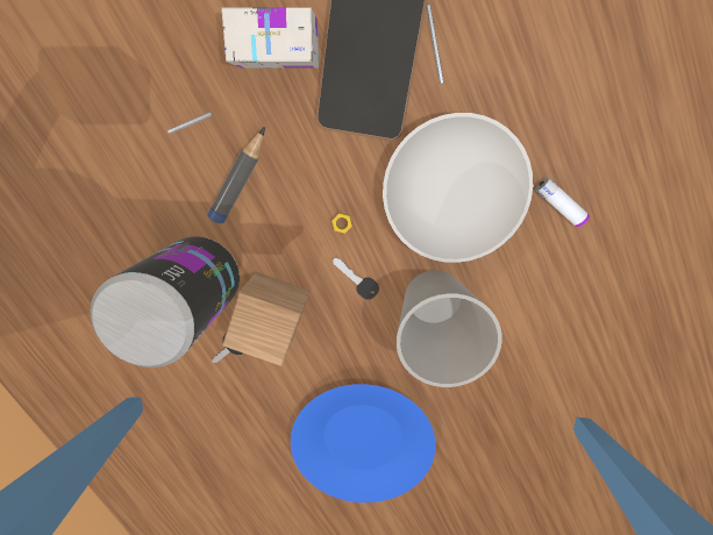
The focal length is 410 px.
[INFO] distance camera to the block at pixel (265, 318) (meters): 0.347
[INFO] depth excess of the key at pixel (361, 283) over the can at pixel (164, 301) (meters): 0.103
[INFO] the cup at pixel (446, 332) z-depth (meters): 0.379
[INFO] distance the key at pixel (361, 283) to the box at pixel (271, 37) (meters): 0.213
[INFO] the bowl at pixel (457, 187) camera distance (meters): 0.354
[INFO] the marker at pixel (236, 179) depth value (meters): 0.350
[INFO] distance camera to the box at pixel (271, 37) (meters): 0.297
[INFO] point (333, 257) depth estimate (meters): 0.384
